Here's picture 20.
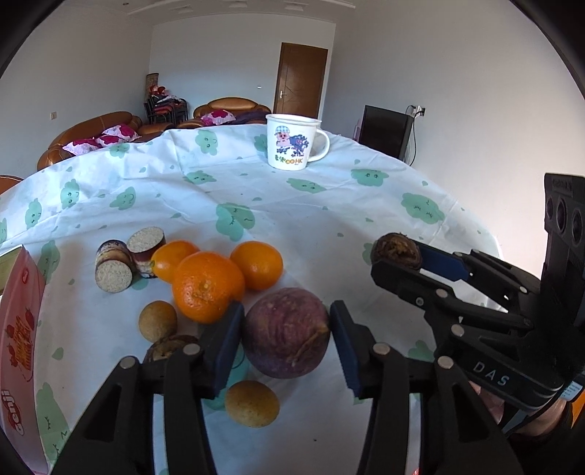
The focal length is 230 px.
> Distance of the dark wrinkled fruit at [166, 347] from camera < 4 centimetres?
no
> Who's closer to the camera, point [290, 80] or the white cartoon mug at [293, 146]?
the white cartoon mug at [293, 146]
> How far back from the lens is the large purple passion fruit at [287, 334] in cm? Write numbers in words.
nine centimetres
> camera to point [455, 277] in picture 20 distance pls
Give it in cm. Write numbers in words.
thirteen centimetres
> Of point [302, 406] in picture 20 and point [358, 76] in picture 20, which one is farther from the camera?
point [358, 76] in picture 20
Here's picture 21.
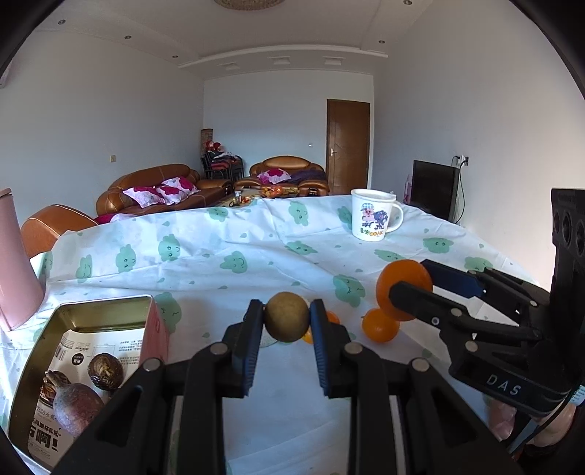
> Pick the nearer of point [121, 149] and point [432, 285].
point [432, 285]
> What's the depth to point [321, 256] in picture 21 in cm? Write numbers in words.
thirty-eight centimetres
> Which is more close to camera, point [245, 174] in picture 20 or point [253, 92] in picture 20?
point [245, 174] in picture 20
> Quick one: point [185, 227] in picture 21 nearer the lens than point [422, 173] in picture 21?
yes
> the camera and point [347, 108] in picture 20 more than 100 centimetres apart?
yes
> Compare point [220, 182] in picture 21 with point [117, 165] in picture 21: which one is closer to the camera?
point [117, 165] in picture 21
